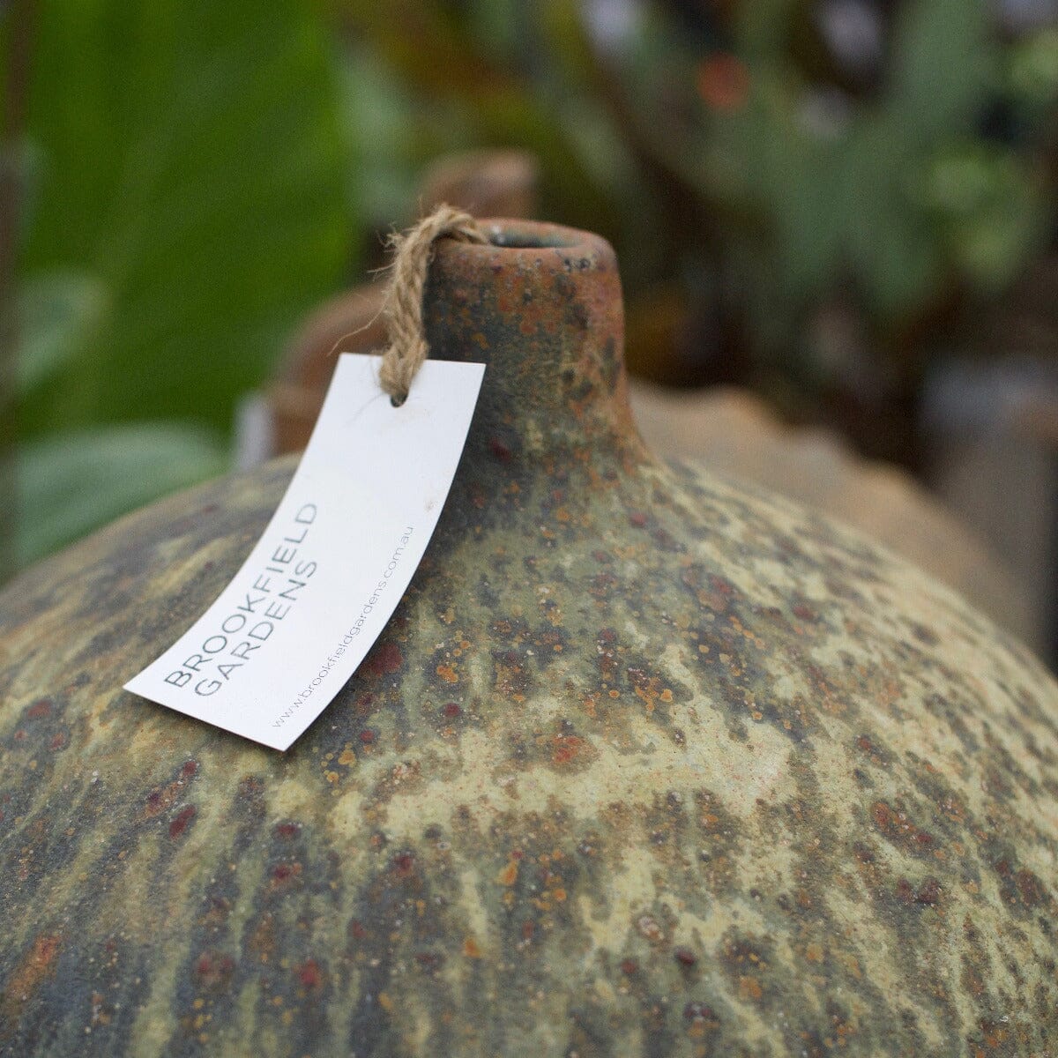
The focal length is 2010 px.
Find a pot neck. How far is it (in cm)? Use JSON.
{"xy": [535, 337], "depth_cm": 44.9}
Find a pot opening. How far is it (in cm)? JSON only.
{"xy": [529, 239], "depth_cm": 47.4}
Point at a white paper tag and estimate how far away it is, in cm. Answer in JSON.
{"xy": [324, 556], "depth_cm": 44.2}
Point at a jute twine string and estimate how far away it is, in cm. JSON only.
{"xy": [411, 294], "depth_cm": 43.9}
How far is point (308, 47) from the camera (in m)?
1.016
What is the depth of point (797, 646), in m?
0.446
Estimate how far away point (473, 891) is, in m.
0.392
